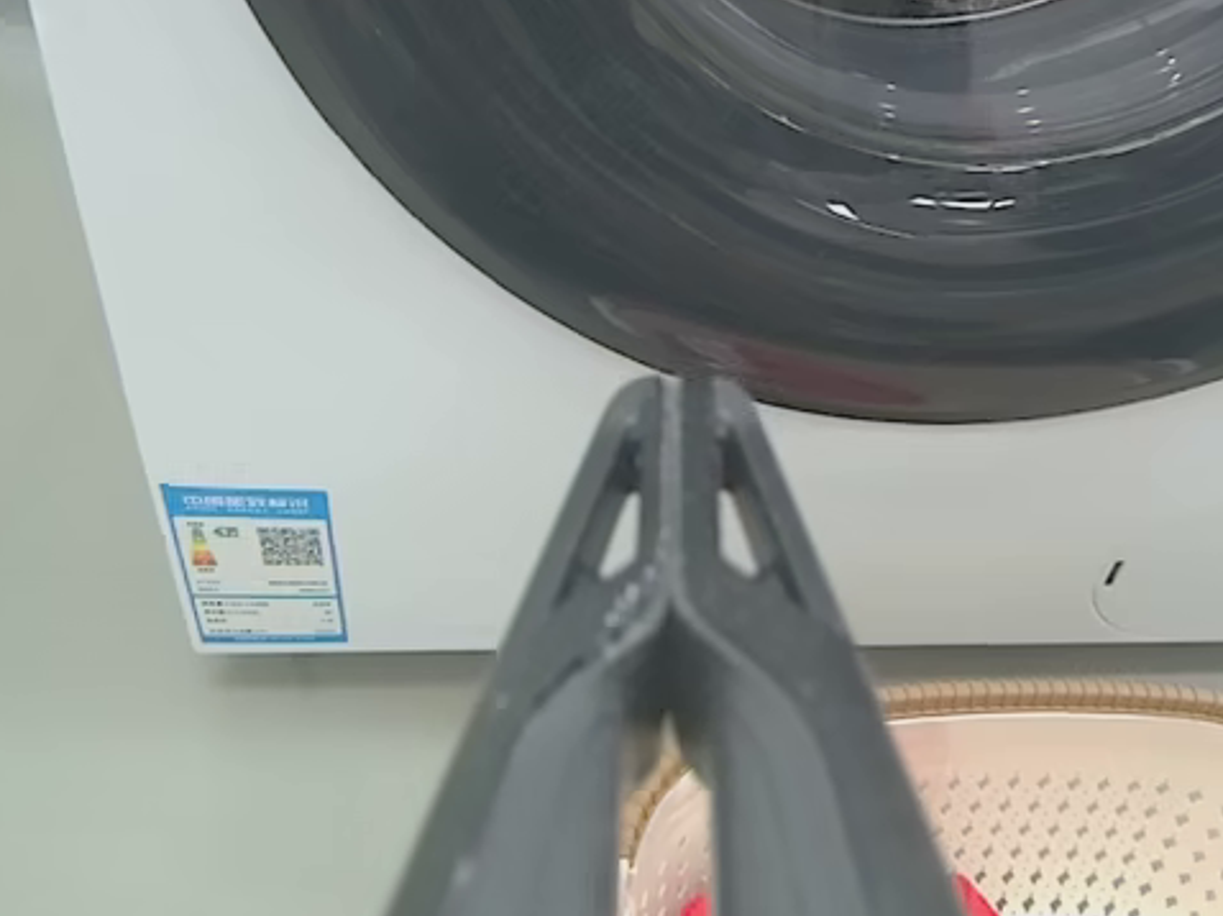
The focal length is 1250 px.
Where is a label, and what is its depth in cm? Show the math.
Position in the image: (257, 546)
Opposite edges: (177, 564), (336, 564)
Span in pixels = 336 - 177 = 159 px
True span ≈ 7.2 cm
Depth = focal length * true span / span in pixels = 1250 * 7.2 / 159 = 56.6 cm
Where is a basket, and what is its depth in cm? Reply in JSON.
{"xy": [1178, 840], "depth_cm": 51.3}
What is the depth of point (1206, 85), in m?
0.444
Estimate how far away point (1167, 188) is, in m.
0.450
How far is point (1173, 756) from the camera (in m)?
0.494
